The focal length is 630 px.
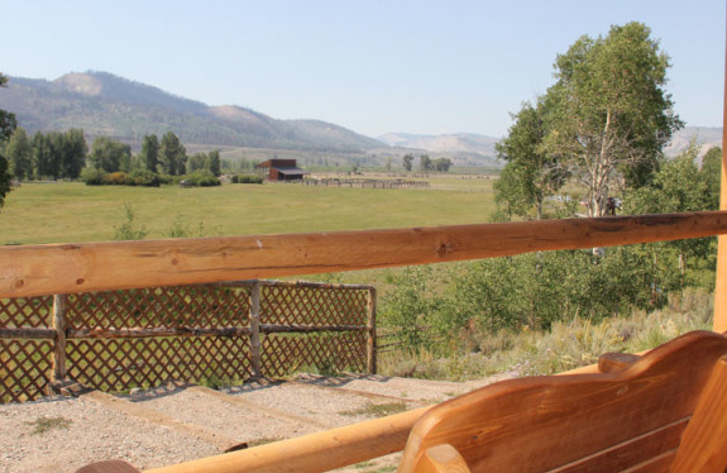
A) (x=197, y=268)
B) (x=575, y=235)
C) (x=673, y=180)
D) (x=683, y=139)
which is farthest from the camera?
(x=683, y=139)

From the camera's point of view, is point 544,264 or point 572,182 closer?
point 544,264

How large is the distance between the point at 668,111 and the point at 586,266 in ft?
37.9

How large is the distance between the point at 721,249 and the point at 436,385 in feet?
14.7

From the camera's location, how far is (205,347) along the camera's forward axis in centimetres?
803

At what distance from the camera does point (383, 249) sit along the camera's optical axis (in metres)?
1.43

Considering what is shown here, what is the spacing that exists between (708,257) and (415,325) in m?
13.7

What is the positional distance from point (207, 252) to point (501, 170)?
3227 cm

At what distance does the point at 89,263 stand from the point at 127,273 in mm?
63

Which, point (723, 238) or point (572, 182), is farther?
point (572, 182)

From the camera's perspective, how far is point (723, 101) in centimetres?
247

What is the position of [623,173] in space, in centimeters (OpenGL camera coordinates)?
(1057, 255, -2565)

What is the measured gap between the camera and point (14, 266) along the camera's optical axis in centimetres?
93

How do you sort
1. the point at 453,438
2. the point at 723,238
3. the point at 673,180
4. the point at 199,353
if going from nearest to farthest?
1. the point at 453,438
2. the point at 723,238
3. the point at 199,353
4. the point at 673,180

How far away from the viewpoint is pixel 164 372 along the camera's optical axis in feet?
26.3

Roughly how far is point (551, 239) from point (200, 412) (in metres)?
4.39

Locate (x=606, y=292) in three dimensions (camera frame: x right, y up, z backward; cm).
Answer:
(701, -161, -1842)

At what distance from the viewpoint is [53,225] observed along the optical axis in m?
49.0

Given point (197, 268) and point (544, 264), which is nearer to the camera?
point (197, 268)

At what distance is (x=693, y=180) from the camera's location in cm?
2106

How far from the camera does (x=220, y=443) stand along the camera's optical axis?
421 cm

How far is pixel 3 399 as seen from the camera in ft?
20.4

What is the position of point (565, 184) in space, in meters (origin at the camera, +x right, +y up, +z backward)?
(9.30, 2.43, -29.05)
